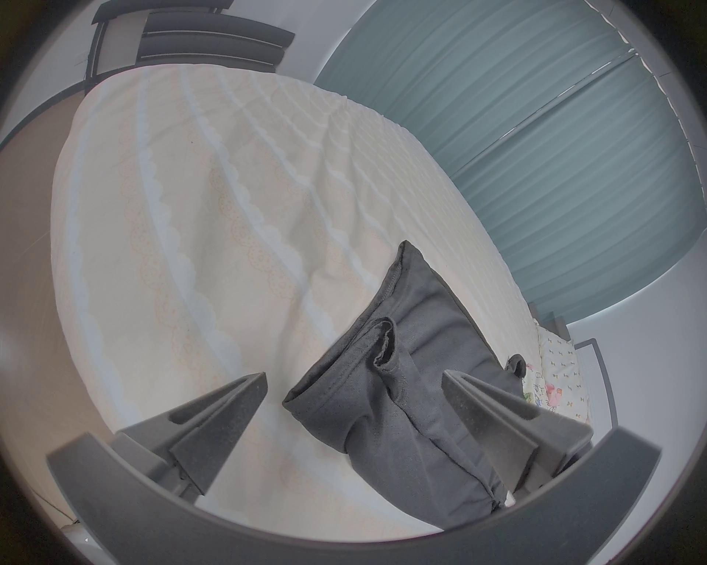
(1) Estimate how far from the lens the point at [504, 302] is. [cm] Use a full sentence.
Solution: From the lens, the point at [504, 302] is about 59.4 centimeters away.
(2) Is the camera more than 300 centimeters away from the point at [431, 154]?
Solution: No
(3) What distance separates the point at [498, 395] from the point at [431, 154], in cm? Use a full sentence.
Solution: The actual distance between the point at [498, 395] and the point at [431, 154] is close to 172.5 centimeters.
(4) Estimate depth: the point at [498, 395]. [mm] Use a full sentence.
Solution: The point at [498, 395] appears at a camera distance of 55 millimeters.
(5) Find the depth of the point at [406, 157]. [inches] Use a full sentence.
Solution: In this image, the depth of the point at [406, 157] is roughly 22.9 inches.
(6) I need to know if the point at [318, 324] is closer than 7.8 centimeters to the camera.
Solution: No
